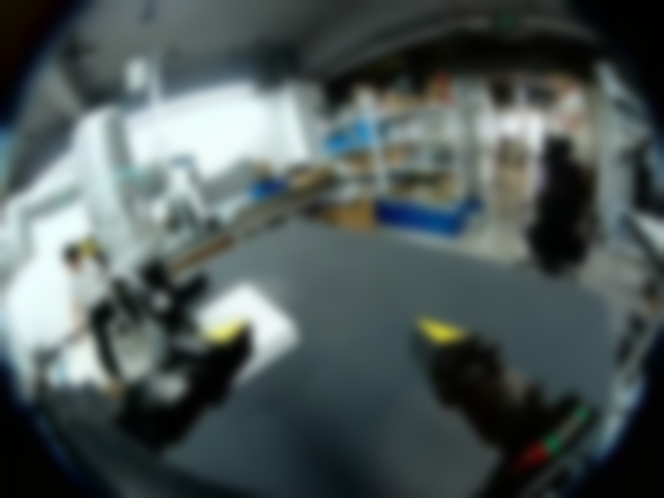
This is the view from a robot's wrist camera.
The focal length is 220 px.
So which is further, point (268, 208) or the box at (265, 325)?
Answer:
Point (268, 208) is the more distant one.
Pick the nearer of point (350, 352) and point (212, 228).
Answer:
It's point (350, 352).
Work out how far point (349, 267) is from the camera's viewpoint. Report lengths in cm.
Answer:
The camera is 51.1 cm from point (349, 267).
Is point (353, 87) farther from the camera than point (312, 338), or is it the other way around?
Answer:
Farther: point (353, 87)
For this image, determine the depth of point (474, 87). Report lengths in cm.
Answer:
I'd say 164.7 cm.
